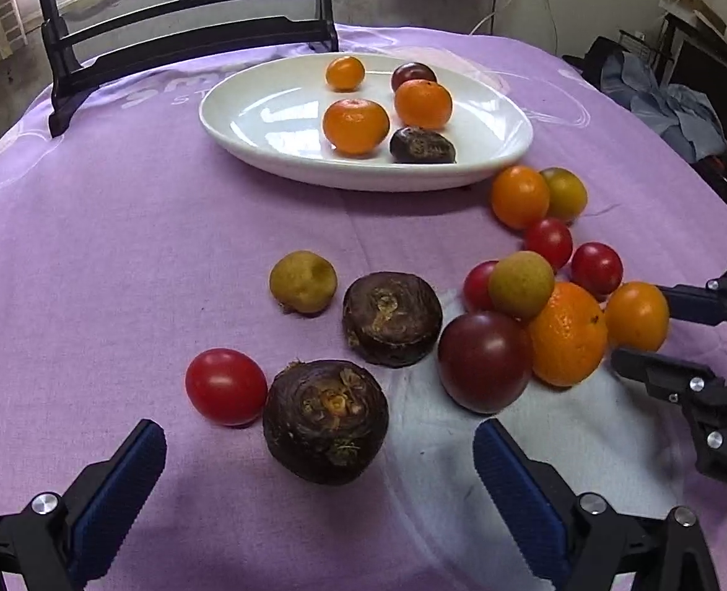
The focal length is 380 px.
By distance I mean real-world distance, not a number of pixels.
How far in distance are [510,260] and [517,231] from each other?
0.096 metres

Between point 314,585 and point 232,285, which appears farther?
point 232,285

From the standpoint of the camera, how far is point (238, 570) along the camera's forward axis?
9.8 cm

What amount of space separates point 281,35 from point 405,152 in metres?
0.314

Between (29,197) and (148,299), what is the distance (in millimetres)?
194

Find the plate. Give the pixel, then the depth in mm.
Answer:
[262, 116], 283 mm

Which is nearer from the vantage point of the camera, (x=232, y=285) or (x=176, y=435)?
(x=176, y=435)

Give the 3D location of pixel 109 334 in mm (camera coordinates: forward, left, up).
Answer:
(151, 119, -17)

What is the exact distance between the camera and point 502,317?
0.134 metres

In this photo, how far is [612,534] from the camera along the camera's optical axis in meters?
0.055

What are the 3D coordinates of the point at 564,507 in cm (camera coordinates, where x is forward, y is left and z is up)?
(6.8, -4.7, -4.6)

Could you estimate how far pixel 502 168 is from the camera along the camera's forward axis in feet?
0.679

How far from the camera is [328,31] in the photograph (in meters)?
0.371

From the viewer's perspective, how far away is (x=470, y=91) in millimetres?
317

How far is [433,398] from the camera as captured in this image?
0.486ft

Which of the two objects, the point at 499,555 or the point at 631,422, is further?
the point at 631,422

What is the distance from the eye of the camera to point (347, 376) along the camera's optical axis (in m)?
0.129

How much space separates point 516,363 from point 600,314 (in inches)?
2.06
